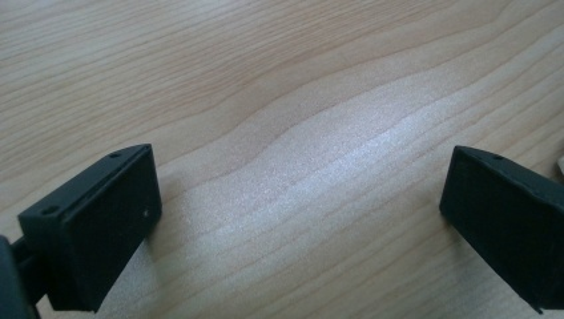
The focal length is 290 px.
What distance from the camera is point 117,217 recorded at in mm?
68

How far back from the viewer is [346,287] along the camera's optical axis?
92mm

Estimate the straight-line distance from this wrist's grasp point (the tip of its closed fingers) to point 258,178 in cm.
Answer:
2.0

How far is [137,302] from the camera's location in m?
0.09

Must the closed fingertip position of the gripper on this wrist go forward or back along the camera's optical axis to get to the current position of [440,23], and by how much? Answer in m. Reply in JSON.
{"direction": "forward", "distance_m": 0.019}

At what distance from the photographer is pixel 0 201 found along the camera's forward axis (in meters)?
0.10

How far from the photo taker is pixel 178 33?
0.13 metres

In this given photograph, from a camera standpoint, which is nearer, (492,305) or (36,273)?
(36,273)

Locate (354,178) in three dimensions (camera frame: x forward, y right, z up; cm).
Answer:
(10.5, 2.6, -0.7)

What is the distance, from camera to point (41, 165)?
106mm

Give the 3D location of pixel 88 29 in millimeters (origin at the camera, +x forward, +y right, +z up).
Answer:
(130, -88, 59)

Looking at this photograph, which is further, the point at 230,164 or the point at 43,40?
the point at 43,40

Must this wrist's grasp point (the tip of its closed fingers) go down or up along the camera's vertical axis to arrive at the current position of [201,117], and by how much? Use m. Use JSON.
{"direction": "up", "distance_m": 0.024}

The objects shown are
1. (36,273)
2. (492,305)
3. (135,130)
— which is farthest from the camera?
(135,130)

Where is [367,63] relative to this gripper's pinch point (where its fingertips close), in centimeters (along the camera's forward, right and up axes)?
(1.0, 2.7, 4.9)

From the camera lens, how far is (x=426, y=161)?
0.353ft

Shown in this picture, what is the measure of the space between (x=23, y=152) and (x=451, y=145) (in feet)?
0.53

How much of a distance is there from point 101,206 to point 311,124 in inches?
2.98

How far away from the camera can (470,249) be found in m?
0.10

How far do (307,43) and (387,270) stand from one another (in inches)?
3.82

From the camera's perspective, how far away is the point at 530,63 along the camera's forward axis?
0.12m

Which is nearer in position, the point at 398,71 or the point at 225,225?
the point at 225,225

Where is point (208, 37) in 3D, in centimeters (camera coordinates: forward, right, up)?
(12.9, -3.3, 5.5)

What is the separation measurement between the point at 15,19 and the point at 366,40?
0.526ft

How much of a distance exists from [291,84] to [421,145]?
5.6 cm

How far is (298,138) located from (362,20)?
6.8 centimetres

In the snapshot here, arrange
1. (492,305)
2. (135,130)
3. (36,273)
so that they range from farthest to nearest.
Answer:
(135,130) > (492,305) > (36,273)
